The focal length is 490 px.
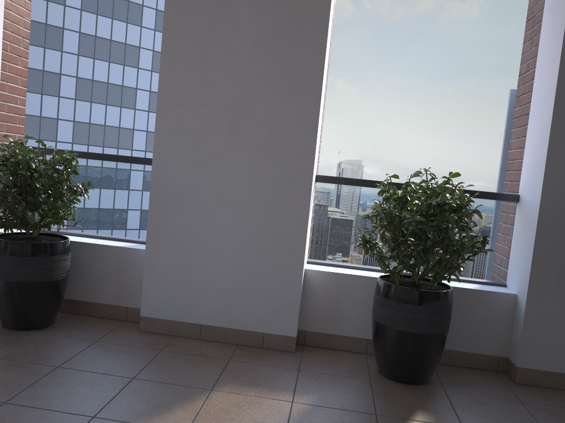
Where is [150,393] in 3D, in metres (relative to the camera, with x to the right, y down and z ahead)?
(-0.62, 0.86, 2.30)

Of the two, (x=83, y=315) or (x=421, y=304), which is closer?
(x=421, y=304)

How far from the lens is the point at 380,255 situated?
2758mm

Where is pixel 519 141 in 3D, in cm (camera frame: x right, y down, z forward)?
(156, -46, 322)

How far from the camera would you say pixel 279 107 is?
2.92m

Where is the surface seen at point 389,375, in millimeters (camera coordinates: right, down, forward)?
(595, 918, 2728)

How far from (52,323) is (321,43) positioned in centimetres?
238

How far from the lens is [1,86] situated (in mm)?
3499

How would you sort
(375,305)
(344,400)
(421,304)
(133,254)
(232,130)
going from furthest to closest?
(133,254) > (232,130) > (375,305) > (421,304) > (344,400)

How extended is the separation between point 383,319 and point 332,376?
1.40 feet

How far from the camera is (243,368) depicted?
8.83 feet

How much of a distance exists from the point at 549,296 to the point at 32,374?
2.80 m

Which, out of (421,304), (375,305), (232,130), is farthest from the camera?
(232,130)

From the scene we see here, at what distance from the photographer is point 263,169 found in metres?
2.95

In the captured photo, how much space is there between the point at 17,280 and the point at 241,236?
1.31 metres

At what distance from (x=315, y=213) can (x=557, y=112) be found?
60.4 inches

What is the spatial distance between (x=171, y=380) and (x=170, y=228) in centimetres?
96

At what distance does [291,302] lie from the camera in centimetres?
299

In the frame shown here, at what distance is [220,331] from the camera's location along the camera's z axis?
10.0 ft

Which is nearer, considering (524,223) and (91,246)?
(524,223)

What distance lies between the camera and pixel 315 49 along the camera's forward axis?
2871mm

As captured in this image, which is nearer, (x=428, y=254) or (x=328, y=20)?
(x=428, y=254)

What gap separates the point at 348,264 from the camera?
129 inches
